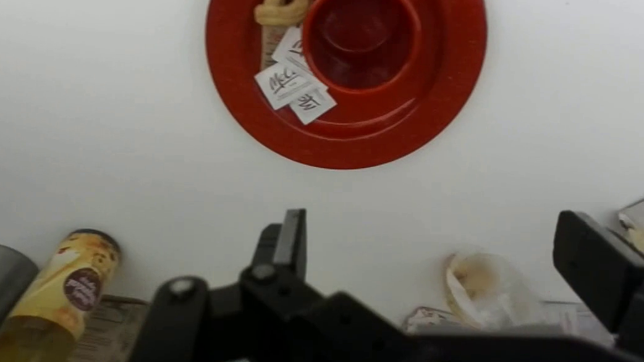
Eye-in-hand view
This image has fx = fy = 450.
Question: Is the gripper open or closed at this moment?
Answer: It is open

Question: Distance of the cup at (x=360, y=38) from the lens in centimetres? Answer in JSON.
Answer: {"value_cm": 42.5}

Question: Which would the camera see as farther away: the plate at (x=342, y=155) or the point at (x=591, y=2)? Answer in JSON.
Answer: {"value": "plate at (x=342, y=155)"}

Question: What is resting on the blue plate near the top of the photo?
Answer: The plate is red rather than blue, and it has a red cup-like vessel and some small white packets on it.

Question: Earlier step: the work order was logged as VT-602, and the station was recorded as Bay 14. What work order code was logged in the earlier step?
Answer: The work order was logged as VT-602.

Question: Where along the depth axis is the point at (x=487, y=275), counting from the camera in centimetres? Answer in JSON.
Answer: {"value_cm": 58.7}

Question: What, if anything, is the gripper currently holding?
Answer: Nothing

